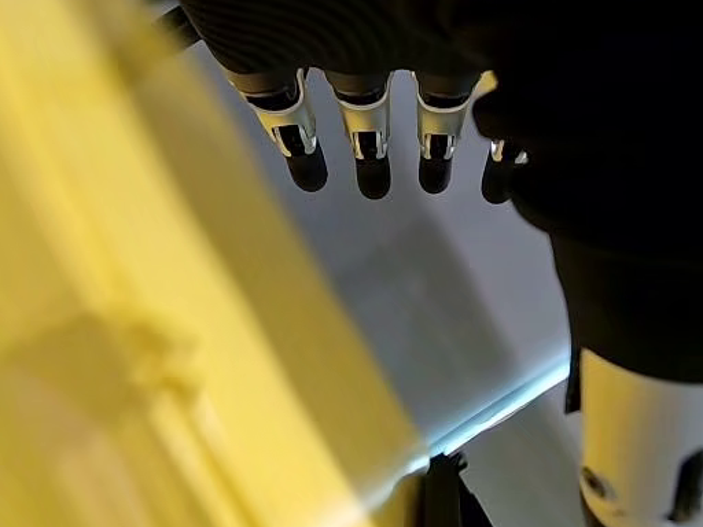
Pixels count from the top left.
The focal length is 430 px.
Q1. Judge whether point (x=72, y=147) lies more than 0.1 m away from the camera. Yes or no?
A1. yes

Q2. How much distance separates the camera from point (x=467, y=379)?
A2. 0.849 m.

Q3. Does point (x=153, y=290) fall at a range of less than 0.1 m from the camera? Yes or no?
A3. no

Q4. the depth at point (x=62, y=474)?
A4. I'd estimate 0.131 m.

